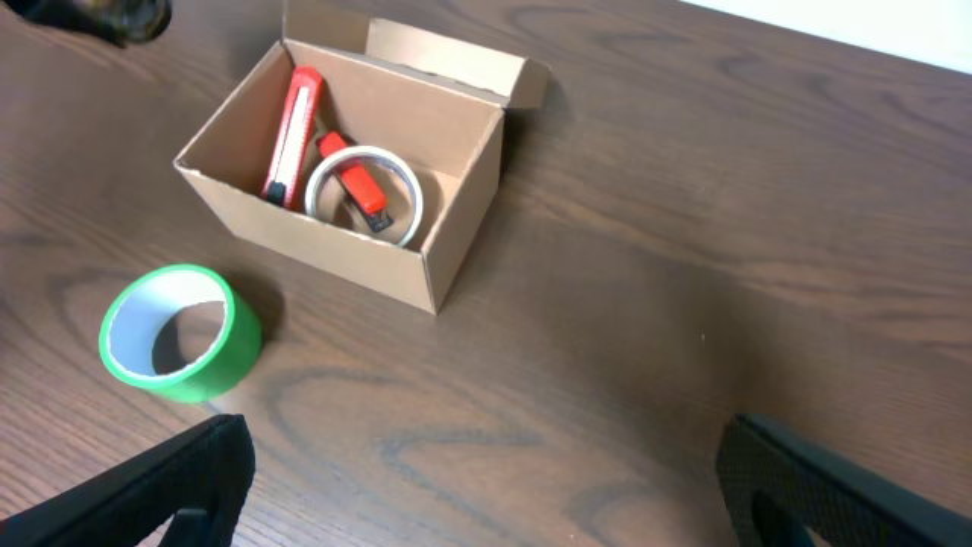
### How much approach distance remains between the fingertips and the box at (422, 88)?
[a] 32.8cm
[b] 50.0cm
a

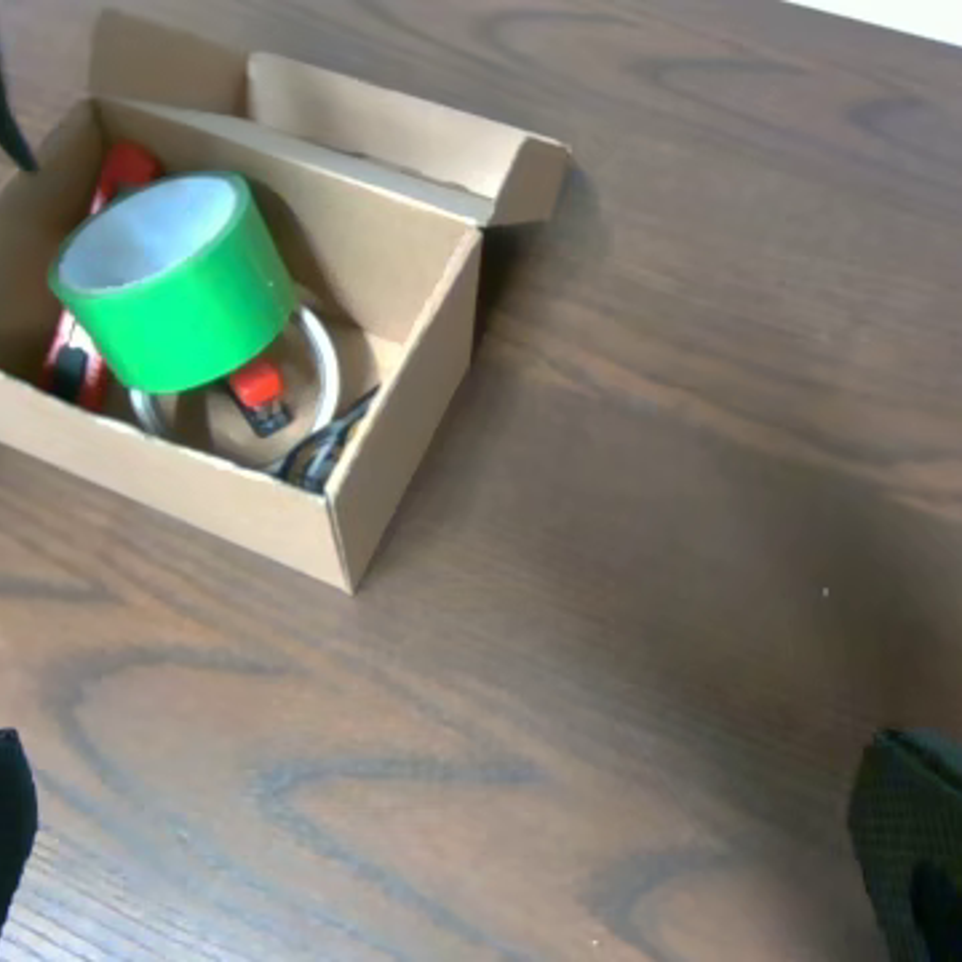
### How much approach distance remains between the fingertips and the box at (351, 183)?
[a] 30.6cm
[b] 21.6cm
a

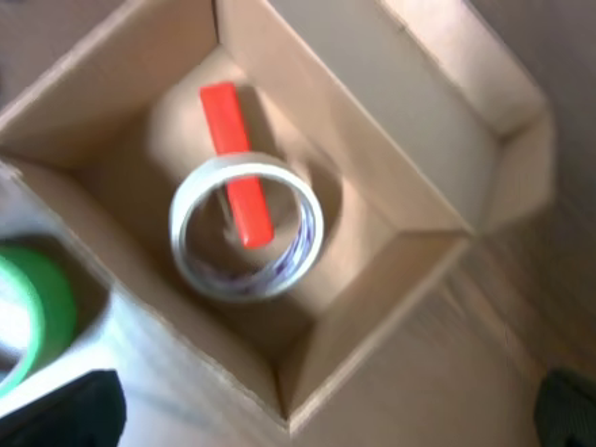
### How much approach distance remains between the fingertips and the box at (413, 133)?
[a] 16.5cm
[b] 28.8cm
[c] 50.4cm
a

